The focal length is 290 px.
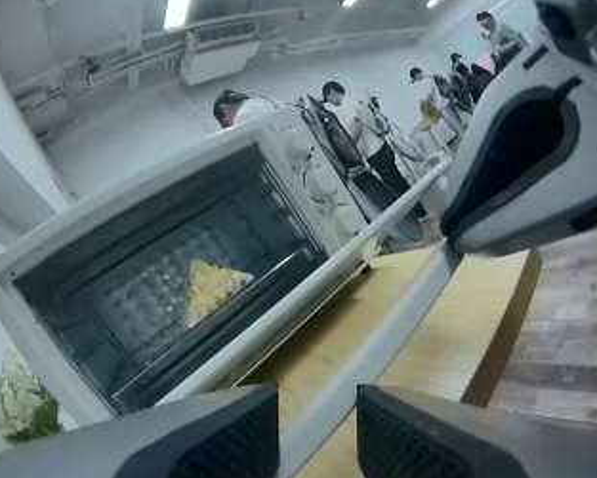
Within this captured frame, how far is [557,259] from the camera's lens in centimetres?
104.3

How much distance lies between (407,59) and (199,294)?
639.7 centimetres

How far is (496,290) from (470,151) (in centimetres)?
13.9

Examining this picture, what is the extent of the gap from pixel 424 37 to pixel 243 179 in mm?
6996

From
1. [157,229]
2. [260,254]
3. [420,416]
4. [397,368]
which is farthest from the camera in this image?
[260,254]

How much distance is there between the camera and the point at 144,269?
12.47 inches

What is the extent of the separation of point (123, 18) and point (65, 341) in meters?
3.055

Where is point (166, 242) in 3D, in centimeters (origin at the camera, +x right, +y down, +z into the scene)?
(-16.0, 0.4, 33.5)

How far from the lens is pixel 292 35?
3585mm

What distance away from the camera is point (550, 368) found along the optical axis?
0.696m

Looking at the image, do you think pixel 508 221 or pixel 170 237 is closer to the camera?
pixel 508 221

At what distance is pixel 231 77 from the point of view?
137.49 inches

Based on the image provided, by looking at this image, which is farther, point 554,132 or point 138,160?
point 138,160

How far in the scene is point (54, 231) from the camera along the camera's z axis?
8.86 inches

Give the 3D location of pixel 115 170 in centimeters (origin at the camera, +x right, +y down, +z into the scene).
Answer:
(-197.4, -75.0, 280.1)

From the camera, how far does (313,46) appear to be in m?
3.932

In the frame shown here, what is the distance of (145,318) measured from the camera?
306 millimetres
